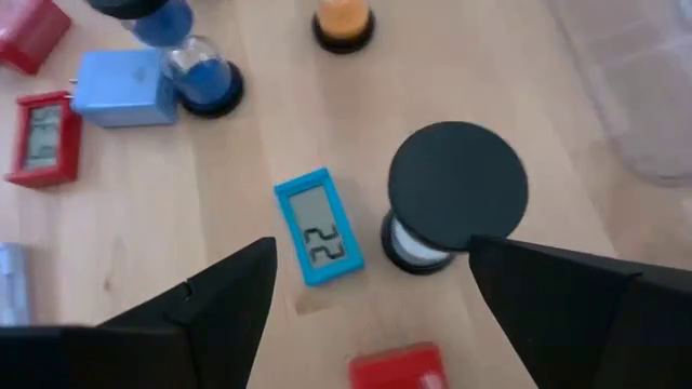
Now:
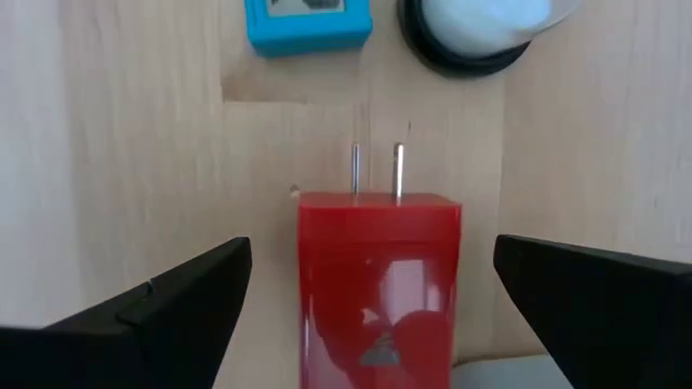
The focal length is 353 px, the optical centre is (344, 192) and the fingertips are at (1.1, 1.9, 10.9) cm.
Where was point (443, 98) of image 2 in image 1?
[419, 287]
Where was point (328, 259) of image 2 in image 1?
out of view
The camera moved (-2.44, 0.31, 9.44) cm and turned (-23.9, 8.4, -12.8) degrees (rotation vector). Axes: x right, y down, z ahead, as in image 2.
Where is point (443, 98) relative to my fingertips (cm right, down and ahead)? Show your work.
Same point in image 1: (419, 287)
Lens distortion: small
Corrected for the turn = (419, 287) rotated by (23.9, -8.4, 12.8) degrees = (359, 146)
Parallax in x = 359 - 443 = -84 px
Pixels from centre = 359 - 344 = 15 px
Depth = (focal length * move right - pixels from centre * move ahead) / parallax = (353 * (-2.44) - 15 * 9.44) / (-84) = (-861.32 - 141.6) / (-84) = -1002.92 / (-84) = 11.9 cm
Right of the camera = (x - centre x) * depth / focal length = (443 - 344) * 11.9 / 353 = 3.3 cm
Down from the camera = (y - centre y) * depth / focal length = (98 - 192) * 11.9 / 353 = -3.2 cm
Offset = (right, down, depth) - fingertips = (3.3, -3.2, 11.9) - (1.1, 1.9, 10.9) = (2.2, -5.1, 1.0) cm
If I closed now, would that point be between the fingertips? no
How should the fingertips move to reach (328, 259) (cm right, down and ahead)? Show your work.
Same point in image 1: out of view, so can't triangulate
Estimated depth ~ 9.3 cm
Right of the camera = (x - centre x) * depth / focal length = (328 - 344) * 9.3 / 353 = -0.4 cm
Down from the camera = (y - centre y) * depth / focal length = (259 - 192) * 9.3 / 353 = 1.8 cm
Offset = (right, down, depth) - fingertips = (-0.4, 1.8, 9.3) - (1.1, 1.9, 10.9) = (-1.5, -0.1, -1.6) cm
If I closed now, would that point be between the fingertips? yes
